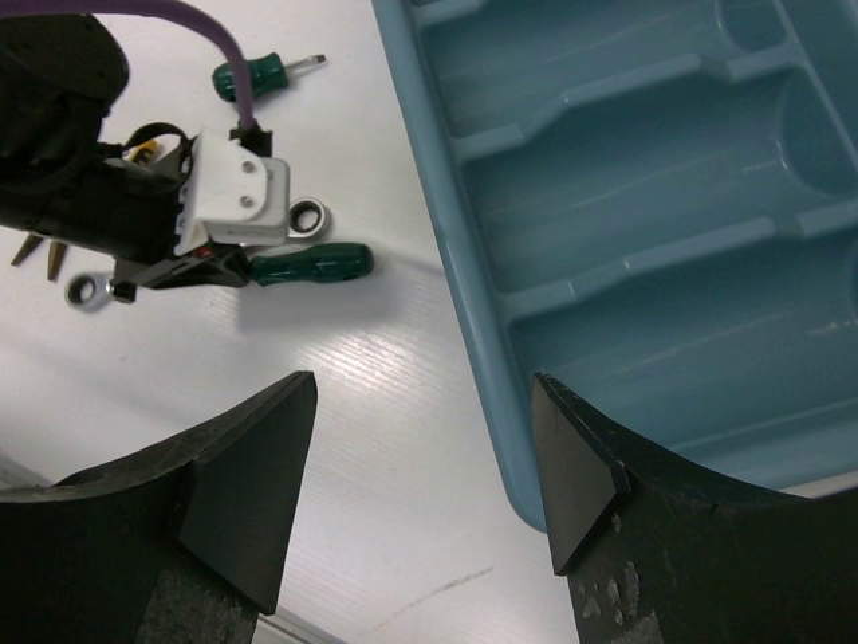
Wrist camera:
The longest visible dimension of the short green-handled screwdriver seen at <326, 262> is 96 mm.
The width of the short green-handled screwdriver seen at <326, 262> is 25 mm.
The distance from the camera to the teal-blue divided plastic tray is 389 mm.
